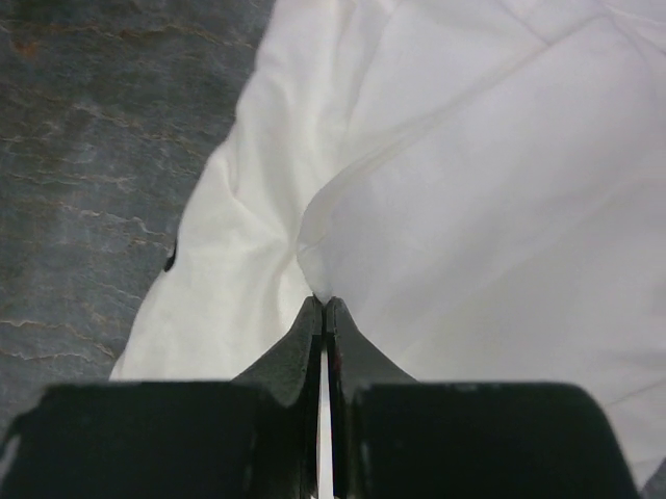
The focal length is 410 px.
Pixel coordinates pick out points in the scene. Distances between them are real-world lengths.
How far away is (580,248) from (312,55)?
0.15 metres

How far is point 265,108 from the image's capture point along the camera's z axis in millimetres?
199

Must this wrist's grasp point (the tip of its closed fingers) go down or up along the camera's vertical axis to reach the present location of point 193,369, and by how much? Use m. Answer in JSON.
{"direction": "down", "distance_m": 0.046}

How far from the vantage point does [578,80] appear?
17.9 centimetres

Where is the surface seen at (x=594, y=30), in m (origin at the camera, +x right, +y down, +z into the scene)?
(0.117, -0.097, 0.178)

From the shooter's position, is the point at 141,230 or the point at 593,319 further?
the point at 141,230

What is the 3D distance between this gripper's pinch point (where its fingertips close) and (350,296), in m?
0.05

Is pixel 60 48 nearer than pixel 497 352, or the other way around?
pixel 497 352

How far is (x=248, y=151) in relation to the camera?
20.3cm

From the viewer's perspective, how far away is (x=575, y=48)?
0.588ft

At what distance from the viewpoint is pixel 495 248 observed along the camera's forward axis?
188 mm

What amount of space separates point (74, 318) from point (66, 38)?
17.2cm

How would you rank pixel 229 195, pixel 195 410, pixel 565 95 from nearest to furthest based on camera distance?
1. pixel 195 410
2. pixel 565 95
3. pixel 229 195

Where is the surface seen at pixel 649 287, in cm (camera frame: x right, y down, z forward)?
(14.1, 1.6, 17.8)

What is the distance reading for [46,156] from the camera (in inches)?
9.89

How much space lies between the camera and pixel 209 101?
0.23 metres

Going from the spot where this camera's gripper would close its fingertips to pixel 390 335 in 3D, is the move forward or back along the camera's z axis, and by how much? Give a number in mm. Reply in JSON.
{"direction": "forward", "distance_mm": 49}

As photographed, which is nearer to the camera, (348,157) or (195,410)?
(195,410)

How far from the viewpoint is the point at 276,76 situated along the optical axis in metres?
0.20

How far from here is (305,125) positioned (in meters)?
0.20

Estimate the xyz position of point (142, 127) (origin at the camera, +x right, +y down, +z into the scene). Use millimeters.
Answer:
(-111, -72, 236)

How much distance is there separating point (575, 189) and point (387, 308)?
100 millimetres

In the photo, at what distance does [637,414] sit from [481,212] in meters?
0.11

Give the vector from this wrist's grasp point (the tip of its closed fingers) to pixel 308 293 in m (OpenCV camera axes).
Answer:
(-0.010, 0.001, 0.058)

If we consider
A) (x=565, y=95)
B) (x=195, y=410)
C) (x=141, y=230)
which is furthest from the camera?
(x=141, y=230)

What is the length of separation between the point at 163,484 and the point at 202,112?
228 millimetres

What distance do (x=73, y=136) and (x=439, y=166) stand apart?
218 mm
